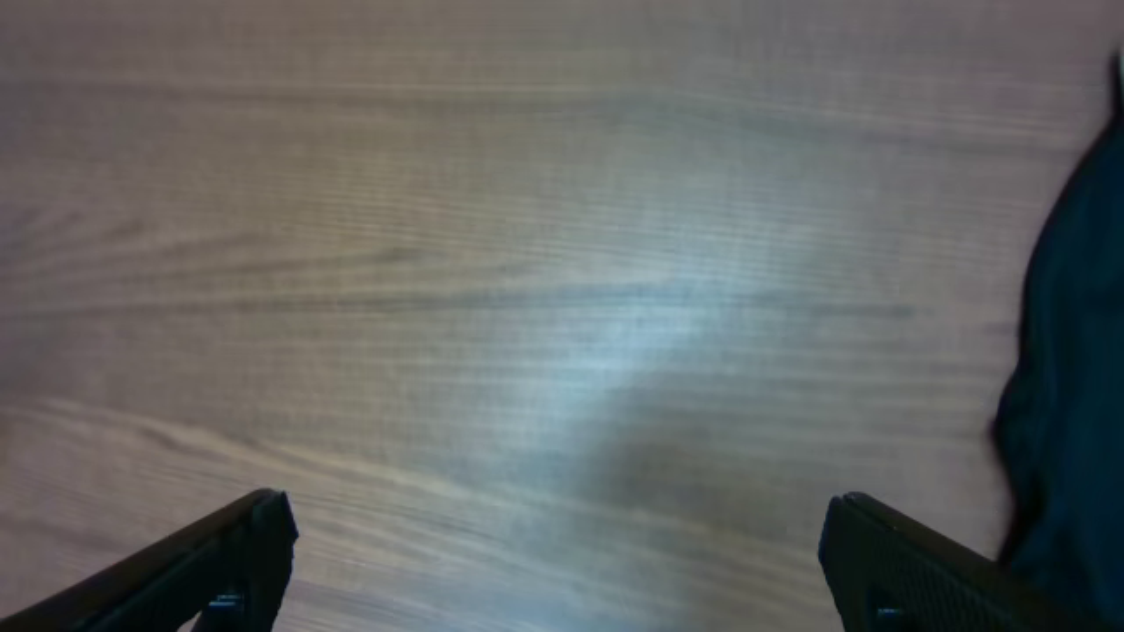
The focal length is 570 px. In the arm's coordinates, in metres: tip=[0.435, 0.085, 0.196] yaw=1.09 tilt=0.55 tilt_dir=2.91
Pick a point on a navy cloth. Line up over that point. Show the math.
Navy cloth: at (1073, 351)
Going straight down, the gripper lands at: (617, 421)
Gap right in the picture ≈ 0.205 m
Gap up in the picture ≈ 0.035 m
Picture right, in the arm's axes = (cos(yaw), sin(yaw)) = (cos(1.09), sin(1.09)) = (0.462, 0.887)
Picture up, in the arm's axes = (-sin(yaw), cos(yaw)) = (-0.887, 0.462)
Move = gap right × picture right + gap up × picture up = 0.205 × (0.462, 0.887) + 0.035 × (-0.887, 0.462) = (0.064, 0.198) m
New position = tip + move = (0.435, 0.085) + (0.064, 0.198) = (0.499, 0.283) m
Distance to move = √(0.064² + 0.198²) = 0.208 m
Lined up already (within 0.02 m)? 0.208 ≥ 0.02, so no
